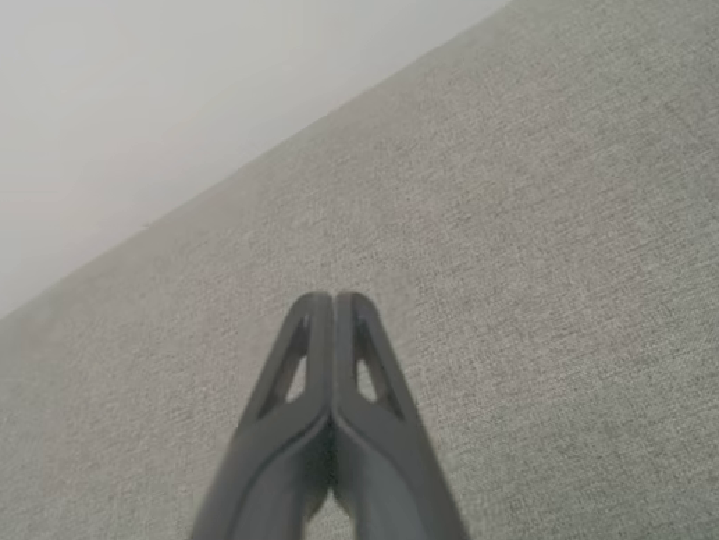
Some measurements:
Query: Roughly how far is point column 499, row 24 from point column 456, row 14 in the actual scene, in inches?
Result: 7.7 inches
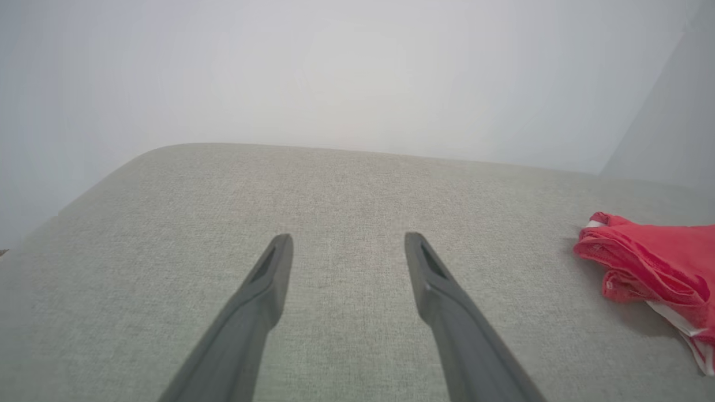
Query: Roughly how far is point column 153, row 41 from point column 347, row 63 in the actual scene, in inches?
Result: 14.7 inches
